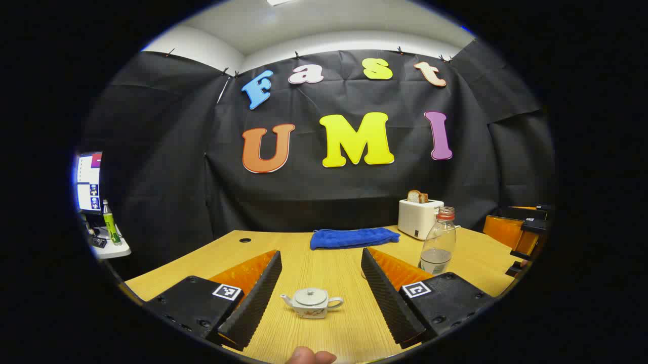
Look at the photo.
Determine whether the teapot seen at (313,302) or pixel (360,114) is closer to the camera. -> teapot seen at (313,302)
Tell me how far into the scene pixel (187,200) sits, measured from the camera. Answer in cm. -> 63.8
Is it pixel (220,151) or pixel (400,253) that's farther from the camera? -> pixel (220,151)
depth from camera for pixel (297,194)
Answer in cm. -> 74.0
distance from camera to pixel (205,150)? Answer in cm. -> 78.9
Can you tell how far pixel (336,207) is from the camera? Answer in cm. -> 72.6
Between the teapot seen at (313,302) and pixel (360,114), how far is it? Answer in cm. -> 84.4
